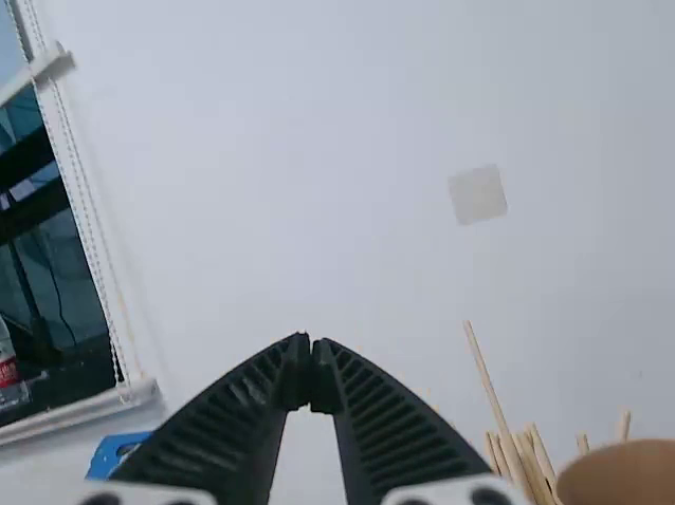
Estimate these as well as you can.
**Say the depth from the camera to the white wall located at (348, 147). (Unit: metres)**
Its depth is about 0.582 metres.

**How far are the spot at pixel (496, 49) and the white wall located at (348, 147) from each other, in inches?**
Straight line: 7.7 inches.

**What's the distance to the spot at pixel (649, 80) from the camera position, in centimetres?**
Close to 46.0 centimetres.

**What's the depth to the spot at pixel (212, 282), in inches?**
I'd say 26.7 inches.

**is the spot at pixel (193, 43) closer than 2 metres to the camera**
Yes

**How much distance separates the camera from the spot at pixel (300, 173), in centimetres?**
It's 61.0 centimetres away.

